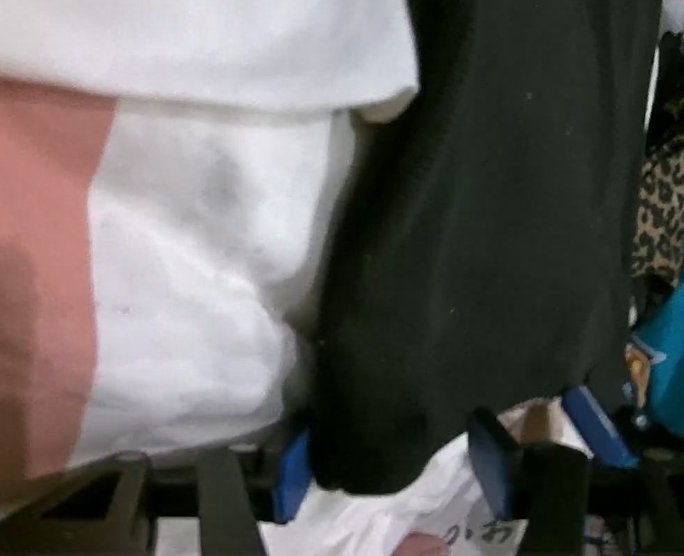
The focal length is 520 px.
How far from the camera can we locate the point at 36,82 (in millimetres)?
75

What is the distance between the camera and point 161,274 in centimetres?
10.5

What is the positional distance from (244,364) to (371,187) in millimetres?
59

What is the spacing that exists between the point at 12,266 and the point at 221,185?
4.8cm

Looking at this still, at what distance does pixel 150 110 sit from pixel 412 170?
0.073m

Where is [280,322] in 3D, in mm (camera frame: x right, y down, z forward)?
(-16, 11, 136)

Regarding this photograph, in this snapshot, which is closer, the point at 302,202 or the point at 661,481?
the point at 661,481

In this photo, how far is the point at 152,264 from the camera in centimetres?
10.3

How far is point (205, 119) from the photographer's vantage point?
102 mm

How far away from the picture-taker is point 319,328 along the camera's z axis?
14.4 centimetres

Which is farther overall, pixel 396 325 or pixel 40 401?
pixel 396 325

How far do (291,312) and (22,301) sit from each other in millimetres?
73

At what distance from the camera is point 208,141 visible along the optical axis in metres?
0.104

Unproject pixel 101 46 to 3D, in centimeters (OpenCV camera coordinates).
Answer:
(-4.4, -4.1, 8.0)

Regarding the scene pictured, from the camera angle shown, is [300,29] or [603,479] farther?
[300,29]

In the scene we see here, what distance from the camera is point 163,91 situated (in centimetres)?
9.2

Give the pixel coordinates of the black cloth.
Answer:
(488,159)

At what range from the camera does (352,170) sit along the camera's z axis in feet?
0.465
